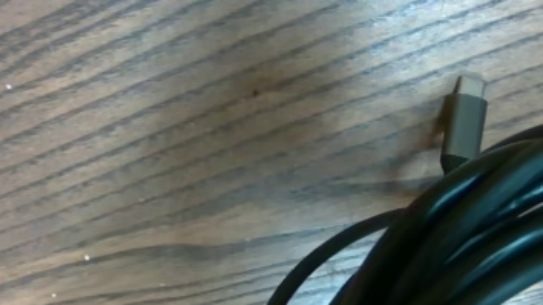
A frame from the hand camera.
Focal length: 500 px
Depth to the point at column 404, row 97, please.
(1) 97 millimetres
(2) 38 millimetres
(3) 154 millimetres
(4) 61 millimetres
(3)
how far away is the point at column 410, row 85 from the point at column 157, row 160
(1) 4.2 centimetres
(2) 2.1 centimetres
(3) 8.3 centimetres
(3)
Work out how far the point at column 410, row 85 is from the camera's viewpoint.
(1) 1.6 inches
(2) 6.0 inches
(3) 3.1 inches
(2)
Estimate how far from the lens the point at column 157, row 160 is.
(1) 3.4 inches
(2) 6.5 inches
(2)
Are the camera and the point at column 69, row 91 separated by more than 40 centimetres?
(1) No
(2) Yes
(1)
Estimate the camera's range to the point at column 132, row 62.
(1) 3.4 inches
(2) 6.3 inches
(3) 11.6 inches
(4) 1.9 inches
(2)
